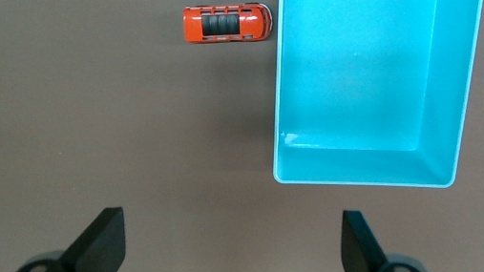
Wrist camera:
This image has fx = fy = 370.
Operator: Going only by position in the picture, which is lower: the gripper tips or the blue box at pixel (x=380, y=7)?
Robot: the gripper tips
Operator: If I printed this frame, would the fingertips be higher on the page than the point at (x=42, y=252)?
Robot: yes
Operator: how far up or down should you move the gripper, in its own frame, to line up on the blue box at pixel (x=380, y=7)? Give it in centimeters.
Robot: 12.9 centimeters up
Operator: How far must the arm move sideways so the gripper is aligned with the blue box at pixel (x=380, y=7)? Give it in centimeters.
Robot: 18.6 centimeters right
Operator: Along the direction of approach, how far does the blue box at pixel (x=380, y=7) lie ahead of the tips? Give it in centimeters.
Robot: roughly 38.1 centimeters
